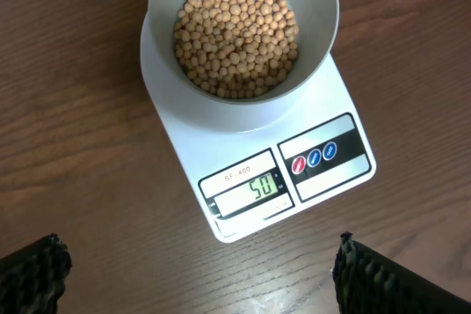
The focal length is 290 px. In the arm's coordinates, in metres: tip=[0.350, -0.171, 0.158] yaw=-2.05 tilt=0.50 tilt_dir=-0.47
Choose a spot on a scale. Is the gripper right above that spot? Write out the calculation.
Scale: at (264, 171)
Spot straight below the gripper: (203, 204)
Gap right in the image ≈ 0.051 m
Gap up in the image ≈ 0.028 m
Image right, in the arm's axes = (cos(yaw), sin(yaw)) = (cos(-2.05), sin(-2.05)) = (-0.461, -0.887)
Image up, in the arm's axes = (-sin(yaw), cos(yaw)) = (0.887, -0.461)
Move = gap right · image right + gap up · image up = 0.051 · (-0.461, -0.887) + 0.028 · (0.887, -0.461) = (0.001, -0.058) m
Goal = tip + move = (0.350, -0.171) + (0.001, -0.058) = (0.351, -0.229) m
Length of the move = √(0.001² + (-0.058)²) = 0.058 m
Lined up (within 0.02 m)? 0.058 ≥ 0.02, so no
